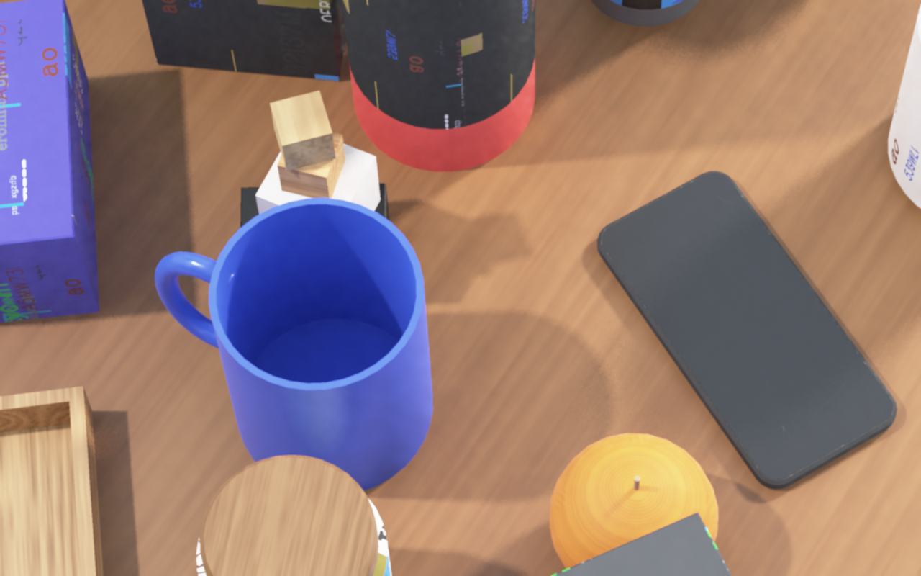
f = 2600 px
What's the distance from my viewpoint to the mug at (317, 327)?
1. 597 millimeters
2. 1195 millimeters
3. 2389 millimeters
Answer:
2
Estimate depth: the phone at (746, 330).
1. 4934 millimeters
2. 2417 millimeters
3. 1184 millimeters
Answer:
3
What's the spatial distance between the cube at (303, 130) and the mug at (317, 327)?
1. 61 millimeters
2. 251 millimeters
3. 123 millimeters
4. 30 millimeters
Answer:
3
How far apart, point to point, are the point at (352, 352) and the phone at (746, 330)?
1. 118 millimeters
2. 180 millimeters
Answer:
2
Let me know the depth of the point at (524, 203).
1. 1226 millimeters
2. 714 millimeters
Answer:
1
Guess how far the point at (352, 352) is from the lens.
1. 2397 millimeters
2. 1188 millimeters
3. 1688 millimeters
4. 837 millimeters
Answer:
2
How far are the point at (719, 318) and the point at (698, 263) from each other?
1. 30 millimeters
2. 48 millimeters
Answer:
1
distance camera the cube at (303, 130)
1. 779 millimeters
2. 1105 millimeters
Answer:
2
